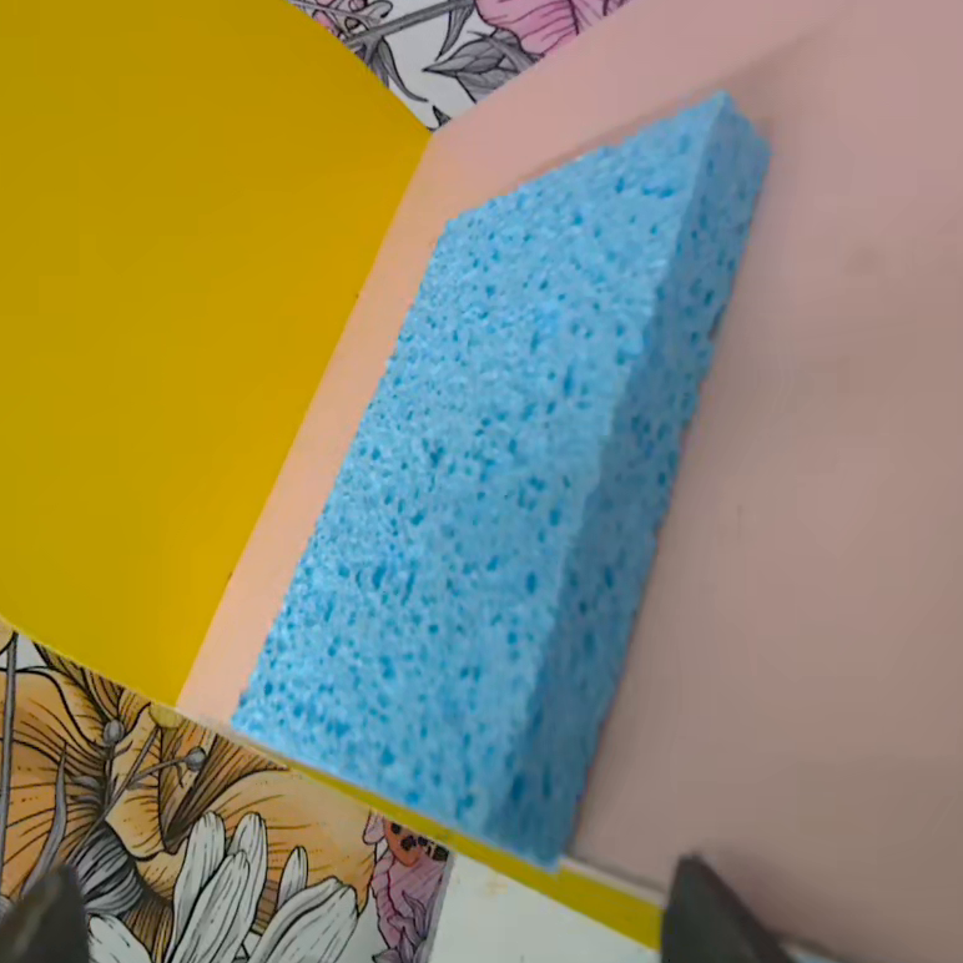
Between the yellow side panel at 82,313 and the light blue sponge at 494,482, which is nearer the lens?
the light blue sponge
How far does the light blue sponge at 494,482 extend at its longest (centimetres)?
11.7 centimetres
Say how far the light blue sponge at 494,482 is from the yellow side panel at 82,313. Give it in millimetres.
133 millimetres
